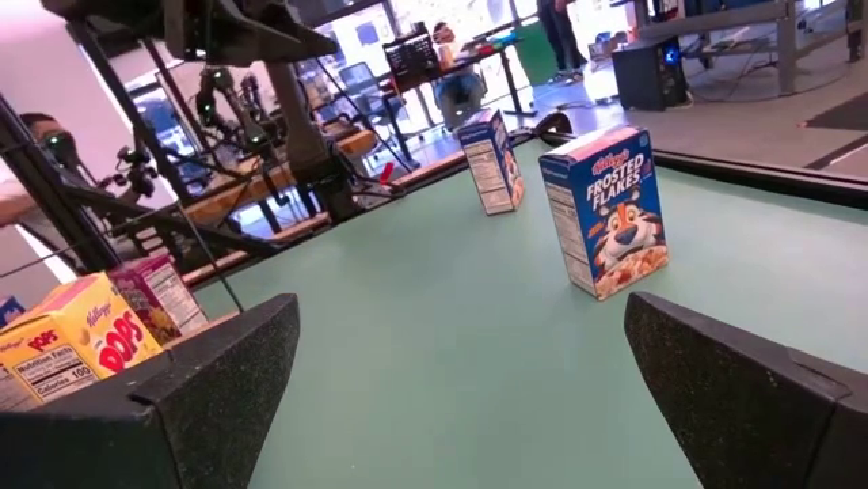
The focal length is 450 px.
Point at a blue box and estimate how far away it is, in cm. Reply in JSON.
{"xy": [598, 170], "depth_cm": 32.8}
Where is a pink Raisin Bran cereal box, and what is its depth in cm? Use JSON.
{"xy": [145, 279], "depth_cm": 56.2}
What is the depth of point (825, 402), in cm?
6.4
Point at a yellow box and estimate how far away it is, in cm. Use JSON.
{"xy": [79, 338], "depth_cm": 28.6}
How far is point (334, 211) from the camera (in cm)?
77.2
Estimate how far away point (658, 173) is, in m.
0.52
